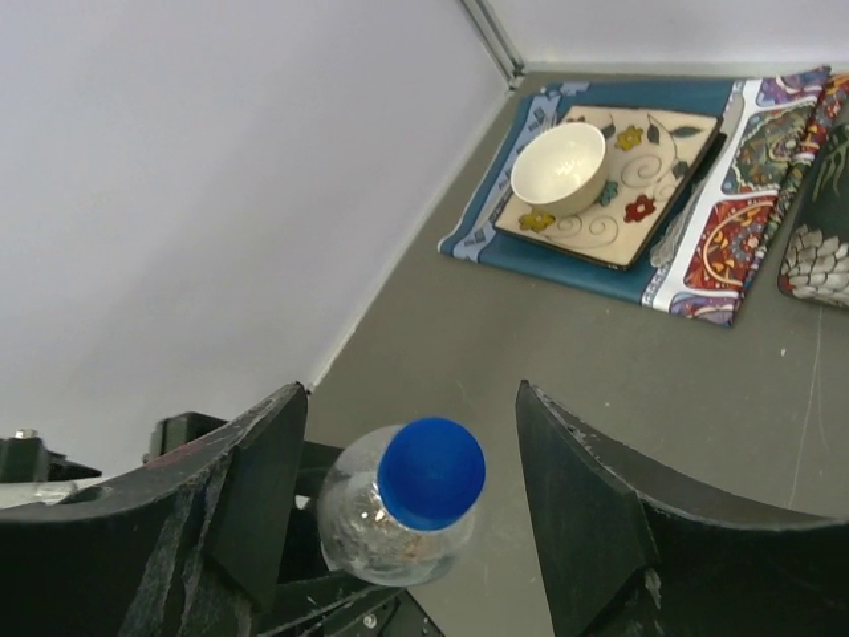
Prompt: Assuming the fingertips can cover 2 in in a straight line, is the bottle close enough for them to reach?
(A) Yes
(B) No
Response: (A) Yes

Prompt: Assuming the fingertips can cover 2 in in a straight line, is the blue cap near (431,470) too far for them to reach?
(A) No
(B) Yes
Response: (A) No

